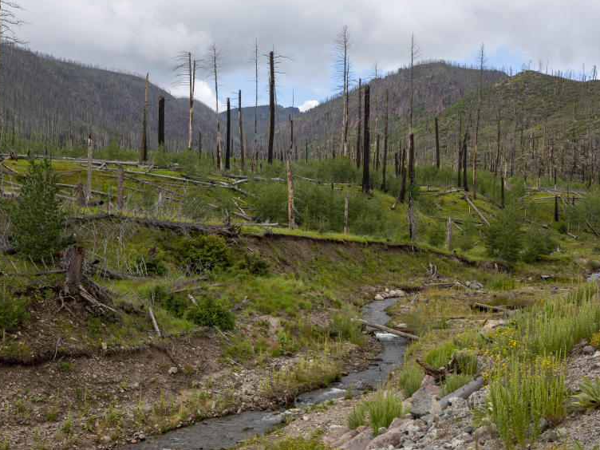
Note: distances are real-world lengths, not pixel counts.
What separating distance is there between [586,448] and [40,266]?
45.0ft

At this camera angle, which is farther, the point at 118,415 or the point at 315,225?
the point at 315,225

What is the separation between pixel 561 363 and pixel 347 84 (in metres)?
52.9

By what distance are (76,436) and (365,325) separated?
1219cm

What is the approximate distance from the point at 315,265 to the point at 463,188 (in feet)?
143

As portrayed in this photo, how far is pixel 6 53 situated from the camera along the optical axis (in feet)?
52.8

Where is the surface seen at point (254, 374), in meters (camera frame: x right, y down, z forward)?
(-1.41, 4.68, 13.23)

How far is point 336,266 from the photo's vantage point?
26.1 meters

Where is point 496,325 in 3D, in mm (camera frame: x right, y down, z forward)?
(6527, 3331, 14143)

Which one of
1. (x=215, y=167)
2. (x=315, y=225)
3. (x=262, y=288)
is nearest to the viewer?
(x=262, y=288)

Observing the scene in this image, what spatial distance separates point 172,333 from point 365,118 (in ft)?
120

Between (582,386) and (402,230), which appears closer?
(582,386)

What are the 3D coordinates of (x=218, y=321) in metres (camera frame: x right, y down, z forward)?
(-2.88, 3.39, 14.97)

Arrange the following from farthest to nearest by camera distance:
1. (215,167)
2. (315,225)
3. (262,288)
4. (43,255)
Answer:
(215,167) → (315,225) → (262,288) → (43,255)

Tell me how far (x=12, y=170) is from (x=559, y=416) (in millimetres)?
28176

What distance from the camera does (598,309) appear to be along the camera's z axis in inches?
306

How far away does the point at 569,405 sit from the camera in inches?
199

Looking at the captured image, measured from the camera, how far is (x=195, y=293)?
54.2 feet

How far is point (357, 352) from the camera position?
16.1 meters

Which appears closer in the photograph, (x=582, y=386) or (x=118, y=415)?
(x=582, y=386)

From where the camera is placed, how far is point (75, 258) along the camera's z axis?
11.8 meters

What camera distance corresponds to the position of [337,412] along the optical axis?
10.9 meters

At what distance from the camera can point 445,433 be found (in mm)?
5984
